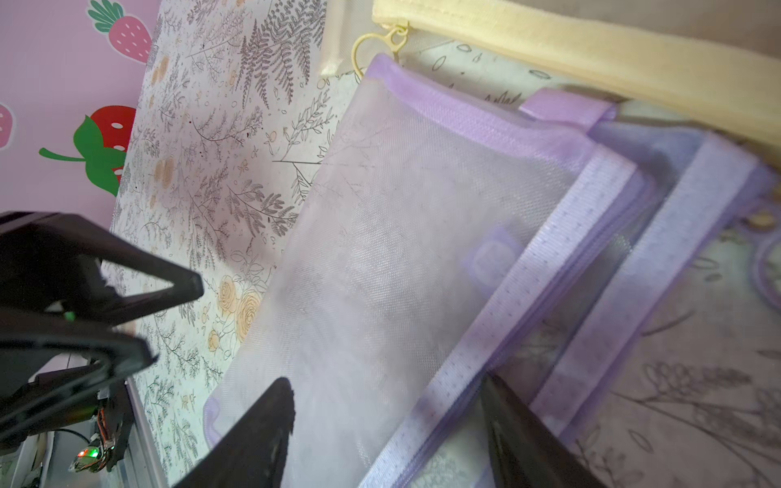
- Give the along-axis distance from the fingertip plane to the soft lilac zip-edged pencil pouch at pixel 467,204.
- 4.3cm
- For a straight-on approach to the soft lilac zip-edged pencil pouch at pixel 467,204, what lateral and vertical repositioning does the gripper need first?
- Right 3.2cm, up 5.0cm
